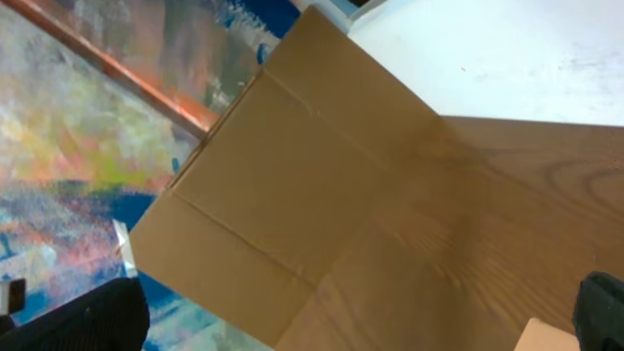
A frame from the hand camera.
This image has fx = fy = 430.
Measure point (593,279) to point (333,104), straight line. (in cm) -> 108.4 cm
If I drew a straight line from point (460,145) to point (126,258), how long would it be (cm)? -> 89.9 cm
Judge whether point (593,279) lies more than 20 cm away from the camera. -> No
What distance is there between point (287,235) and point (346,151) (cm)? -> 28.2 cm
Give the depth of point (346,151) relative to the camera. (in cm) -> 117.0 cm
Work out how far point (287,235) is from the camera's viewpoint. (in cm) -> 119.4 cm
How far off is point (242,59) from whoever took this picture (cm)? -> 111.7 cm
